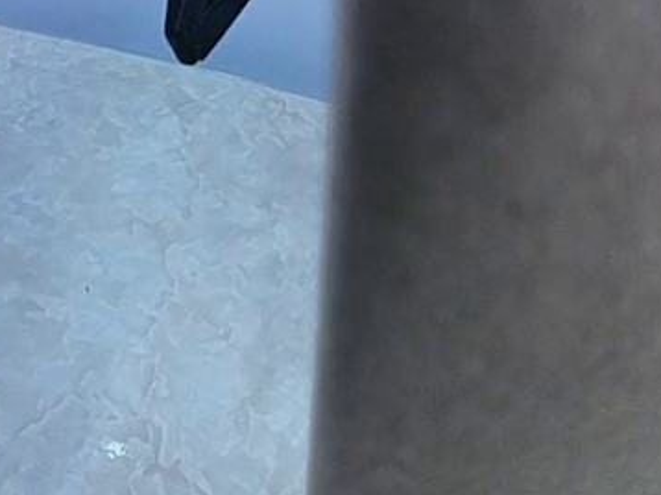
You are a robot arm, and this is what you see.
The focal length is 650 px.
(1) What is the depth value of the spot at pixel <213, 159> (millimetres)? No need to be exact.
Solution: 491 millimeters.
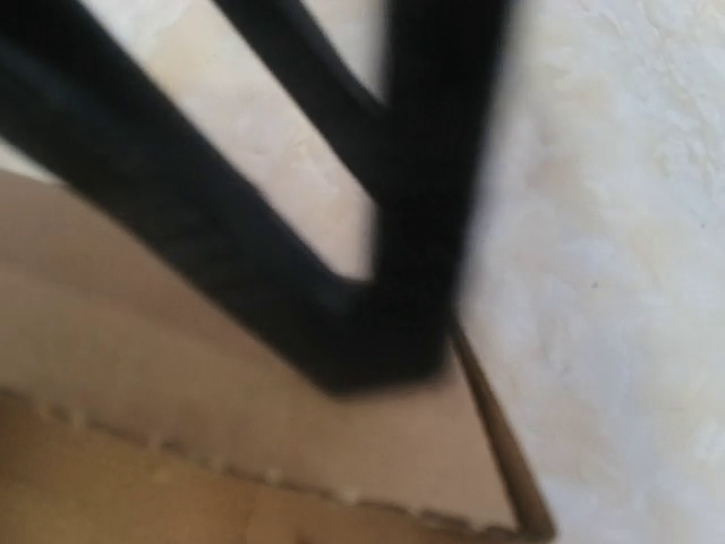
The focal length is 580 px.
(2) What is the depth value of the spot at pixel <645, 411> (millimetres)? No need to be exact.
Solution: 177 millimeters.
